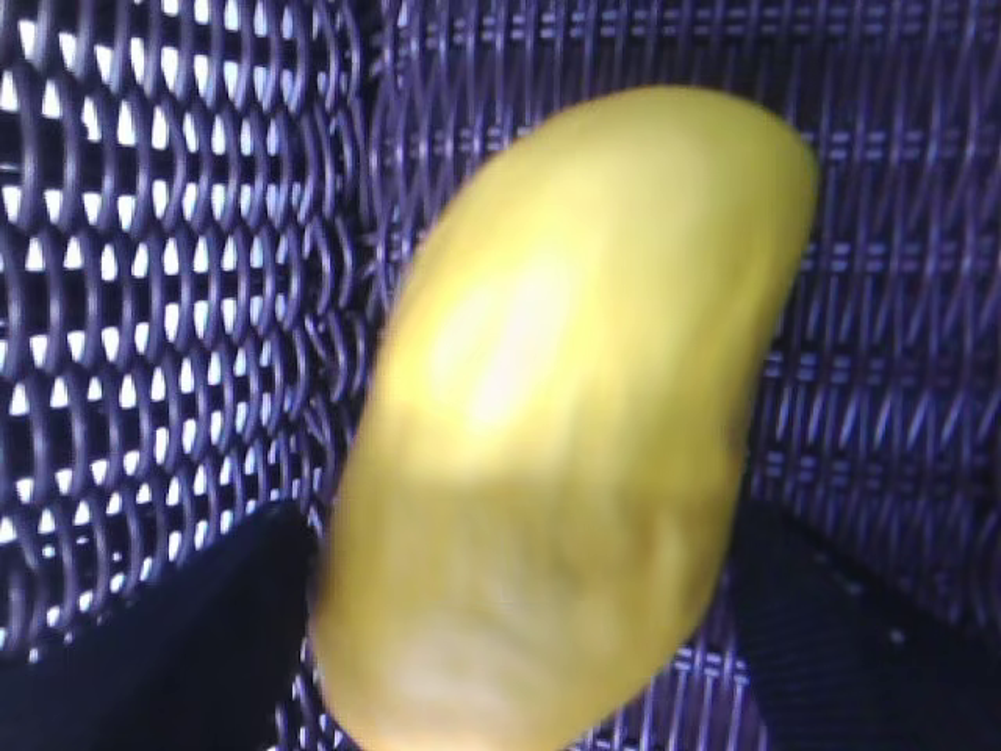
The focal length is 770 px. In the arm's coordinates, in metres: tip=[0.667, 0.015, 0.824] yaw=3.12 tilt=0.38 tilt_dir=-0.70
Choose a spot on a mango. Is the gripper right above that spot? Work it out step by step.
Mango: pixel (563, 423)
Going straight down, the gripper lands at: (519, 561)
Gap right in the picture ≈ 0.009 m
Gap up in the picture ≈ 0.025 m
Picture right, in the arm's axes = (cos(yaw), sin(yaw)) = (cos(3.12), sin(3.12)) = (-1.000, 0.022)
Picture up, in the arm's axes = (-sin(yaw), cos(yaw)) = (-0.022, -1.000)
Move = gap right · picture right + gap up · picture up = 0.009 · (-1.000, 0.022) + 0.025 · (-0.022, -1.000) = (-0.010, -0.025) m
New position = tip + move = (0.667, 0.015) + (-0.010, -0.025) = (0.657, -0.010) m
Distance to move = √((-0.010)² + (-0.025)²) = 0.027 m
Lined up (within 0.02 m)? 0.027 ≥ 0.02, so no
